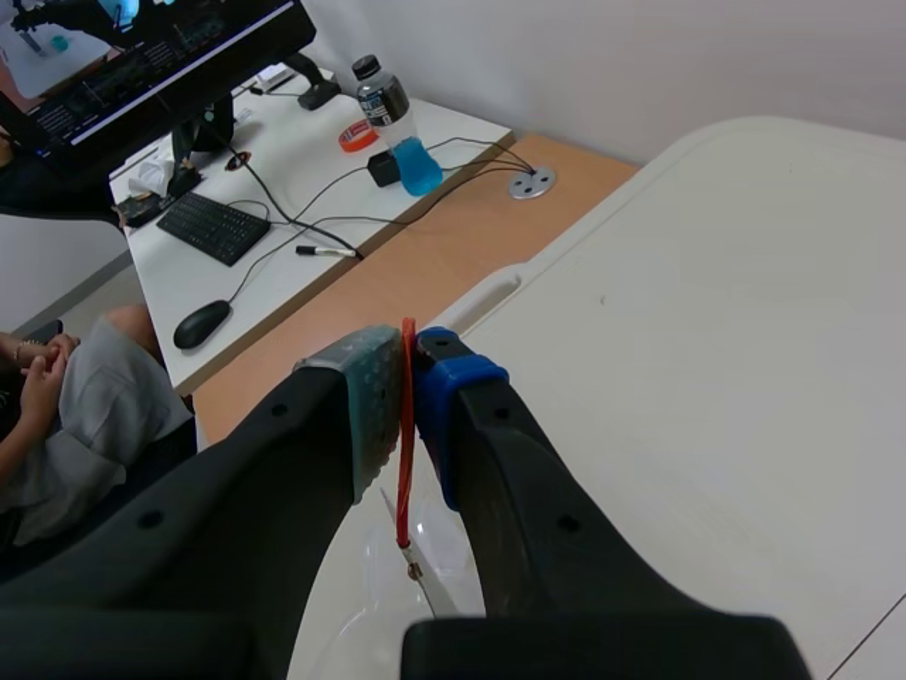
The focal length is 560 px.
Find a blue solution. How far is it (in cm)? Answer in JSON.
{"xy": [419, 170], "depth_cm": 90.8}
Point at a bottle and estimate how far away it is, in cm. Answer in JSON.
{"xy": [382, 98], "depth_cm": 80.3}
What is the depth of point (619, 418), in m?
0.298
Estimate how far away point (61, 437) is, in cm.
102.8
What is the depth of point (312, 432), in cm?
8.7
